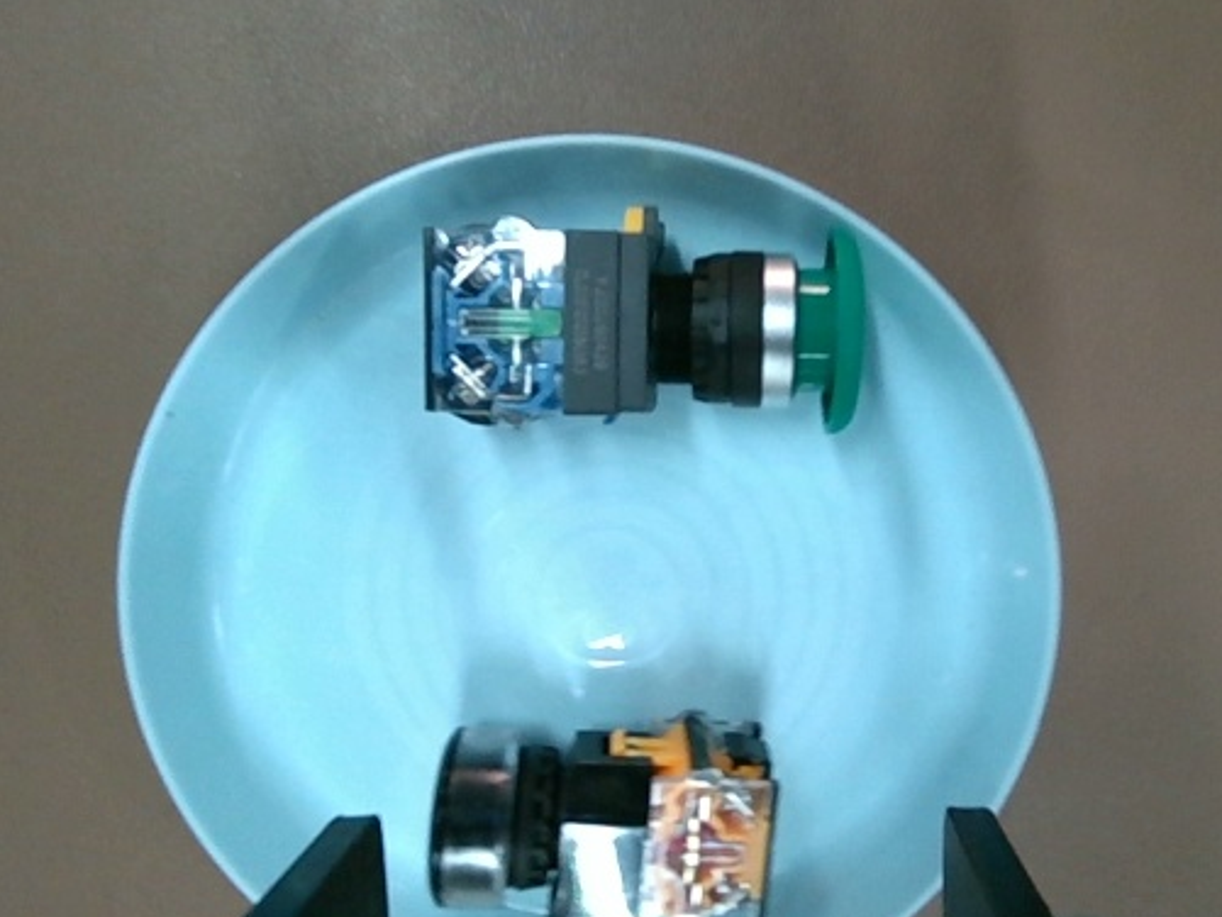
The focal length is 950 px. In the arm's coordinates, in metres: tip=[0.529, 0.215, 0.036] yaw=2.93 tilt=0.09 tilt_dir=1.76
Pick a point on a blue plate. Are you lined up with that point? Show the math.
Blue plate: pixel (362, 574)
Spot straight below the gripper: (673, 768)
Gap right in the image ~ -0.066 m
Gap up in the image ~ 0.035 m
Image right, in the arm's axes = (cos(yaw), sin(yaw)) = (cos(2.93), sin(2.93)) = (-0.978, 0.210)
Image up, in the arm's axes = (-sin(yaw), cos(yaw)) = (-0.210, -0.978)
Move = gap right * image right + gap up * image up = -0.066 * (-0.978, 0.210) + 0.035 * (-0.210, -0.978) = (0.057, -0.048) m
Target = tip + move = (0.529, 0.215) + (0.057, -0.048) = (0.586, 0.167) m
Distance to move = sqrt(0.057**2 + (-0.048)**2) = 0.075 m
Lined up (within 0.02 m)? 0.075 >= 0.02, so no
